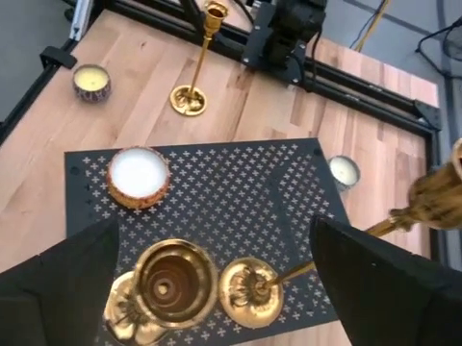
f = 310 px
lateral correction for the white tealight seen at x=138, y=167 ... left
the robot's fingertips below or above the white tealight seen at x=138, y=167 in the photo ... below
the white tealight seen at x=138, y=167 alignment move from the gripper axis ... 2.4 in left, then 1.8 in down
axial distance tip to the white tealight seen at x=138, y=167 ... 7.8 in
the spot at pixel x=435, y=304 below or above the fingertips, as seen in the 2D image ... below
